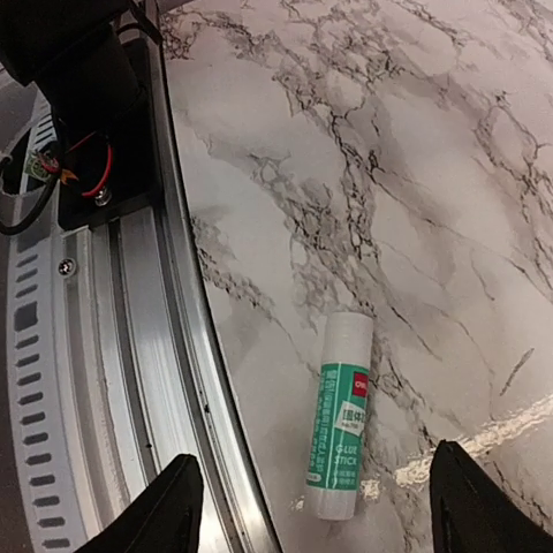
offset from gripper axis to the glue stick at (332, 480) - 9 mm right, 35 mm down.
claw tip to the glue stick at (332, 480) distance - 43 mm.
